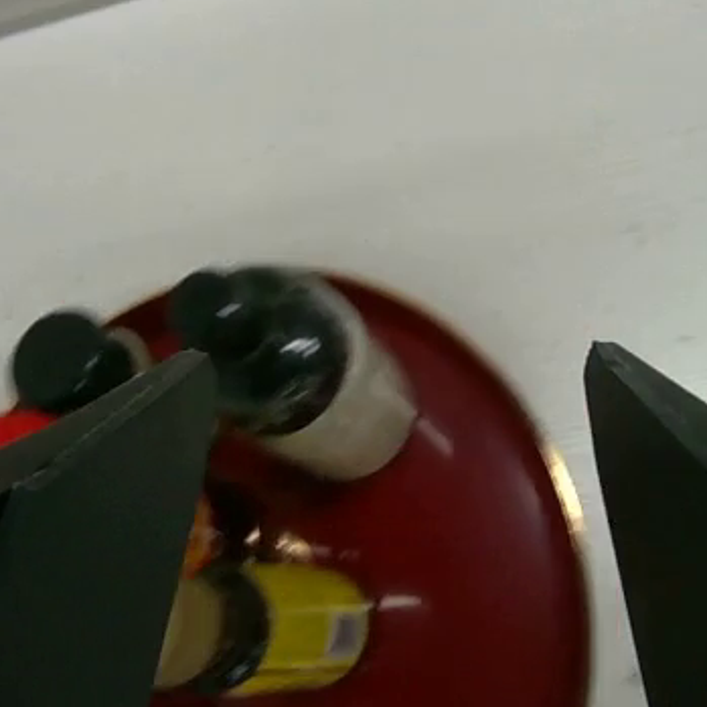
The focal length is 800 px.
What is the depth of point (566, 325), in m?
0.367
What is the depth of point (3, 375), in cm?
42.4
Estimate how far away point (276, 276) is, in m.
0.258
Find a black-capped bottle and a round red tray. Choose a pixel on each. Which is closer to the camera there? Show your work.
Black-capped bottle: pixel (310, 385), depth: about 26.3 cm
Round red tray: pixel (454, 537), depth: about 33.6 cm
Depths: 26.3 < 33.6
Closer: black-capped bottle
